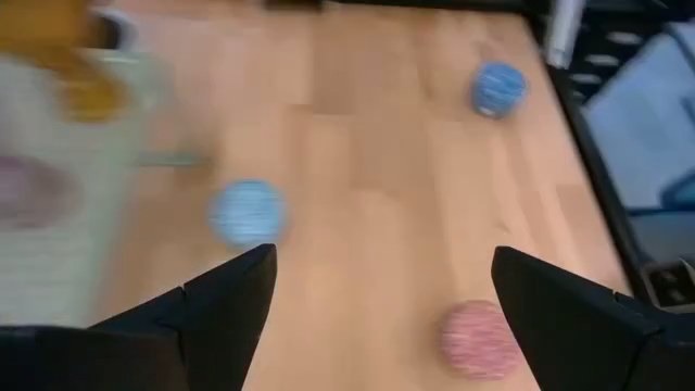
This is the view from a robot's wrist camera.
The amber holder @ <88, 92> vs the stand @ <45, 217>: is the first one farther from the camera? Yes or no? No.
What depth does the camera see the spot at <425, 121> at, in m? Close to 0.426 meters.
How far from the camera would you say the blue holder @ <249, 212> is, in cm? Roughly 30.7 centimeters from the viewpoint.
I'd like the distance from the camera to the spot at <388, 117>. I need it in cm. Its depth is about 42.2 centimeters.
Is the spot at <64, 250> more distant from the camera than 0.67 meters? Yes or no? No.
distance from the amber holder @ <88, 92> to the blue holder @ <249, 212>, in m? Close to 0.141 meters.
